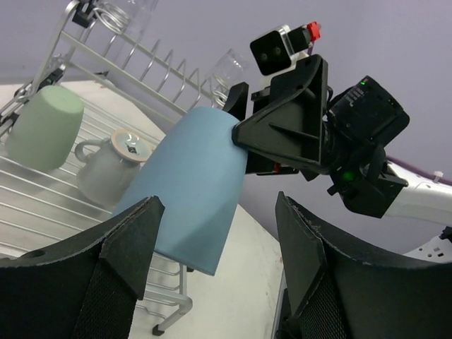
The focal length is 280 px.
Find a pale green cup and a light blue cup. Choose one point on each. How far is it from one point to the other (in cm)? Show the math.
Pale green cup: pixel (41, 138), depth ≈ 35.8 cm
Light blue cup: pixel (193, 171), depth ≈ 16.9 cm
Difference across the image ≈ 23.0 cm
Depth difference = 35.8 − 16.9 = 18.9 cm
Total distance = √(difference across the image² + depth difference²) = √(23.0² + 18.9²) = 29.8 cm
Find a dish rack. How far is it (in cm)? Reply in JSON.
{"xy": [43, 205], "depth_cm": 40.9}
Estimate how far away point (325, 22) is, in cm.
63.8
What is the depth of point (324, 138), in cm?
28.4
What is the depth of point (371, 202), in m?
0.329
